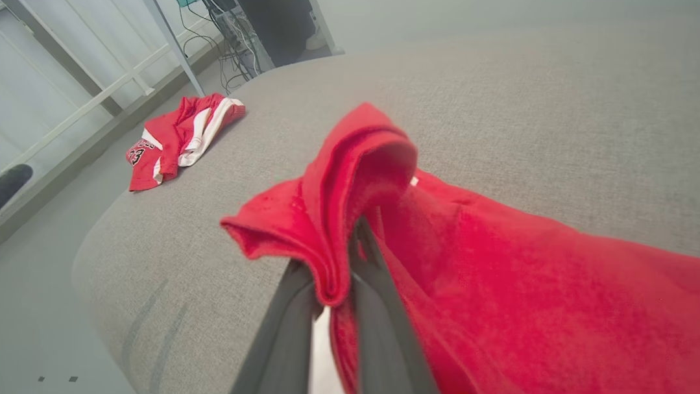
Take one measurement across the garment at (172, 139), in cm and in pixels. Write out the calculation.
Actual size ≈ 17.7 cm
Edges: (133, 169), (229, 98)
Size in the image = √((229 − 133)² + (169 − 98)²) = 119 px
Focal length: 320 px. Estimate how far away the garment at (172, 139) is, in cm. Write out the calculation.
Distance from the camera = focal length × actual size ÷ size in the image = 320 × 17.7 ÷ 119 = 47.6 cm
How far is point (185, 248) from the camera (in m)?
0.314
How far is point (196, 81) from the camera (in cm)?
159.7
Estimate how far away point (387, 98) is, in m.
0.331
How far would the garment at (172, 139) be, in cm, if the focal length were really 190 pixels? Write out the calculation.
Distance from the camera = focal length × actual size ÷ size in the image = 190 × 17.7 ÷ 119 = 28.3 cm
